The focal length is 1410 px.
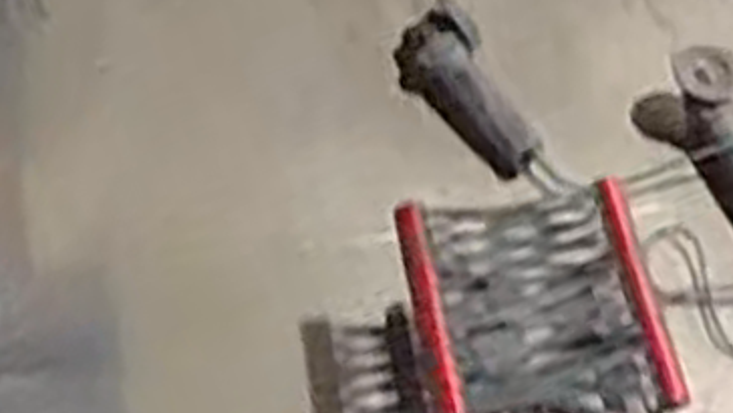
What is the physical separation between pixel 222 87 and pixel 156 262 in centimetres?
33.0

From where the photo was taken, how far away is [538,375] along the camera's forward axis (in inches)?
62.90

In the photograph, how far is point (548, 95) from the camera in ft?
6.330

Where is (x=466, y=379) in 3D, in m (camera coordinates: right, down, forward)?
(0.111, 0.192, 1.565)

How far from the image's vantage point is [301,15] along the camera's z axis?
2.078 m

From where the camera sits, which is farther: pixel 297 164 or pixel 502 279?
pixel 297 164

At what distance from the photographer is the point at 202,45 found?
2.016 metres

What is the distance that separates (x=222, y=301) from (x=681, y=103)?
66.8 cm

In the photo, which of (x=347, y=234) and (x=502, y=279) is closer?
(x=502, y=279)

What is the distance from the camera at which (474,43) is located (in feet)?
6.330

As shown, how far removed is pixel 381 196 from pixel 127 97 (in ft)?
1.207

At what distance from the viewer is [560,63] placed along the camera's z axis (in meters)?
1.980

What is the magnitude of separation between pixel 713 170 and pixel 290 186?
57.6 centimetres

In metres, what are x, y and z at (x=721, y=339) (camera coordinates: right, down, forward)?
(0.445, 0.166, 1.742)

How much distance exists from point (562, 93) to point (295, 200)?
0.396 metres

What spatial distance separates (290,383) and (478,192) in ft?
1.290

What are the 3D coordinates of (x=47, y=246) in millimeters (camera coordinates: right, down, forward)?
(-387, 49, 1755)

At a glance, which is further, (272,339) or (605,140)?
(605,140)

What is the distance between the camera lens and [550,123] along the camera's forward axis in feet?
6.201

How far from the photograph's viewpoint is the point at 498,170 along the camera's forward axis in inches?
74.26

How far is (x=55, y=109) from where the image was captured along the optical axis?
1.918m
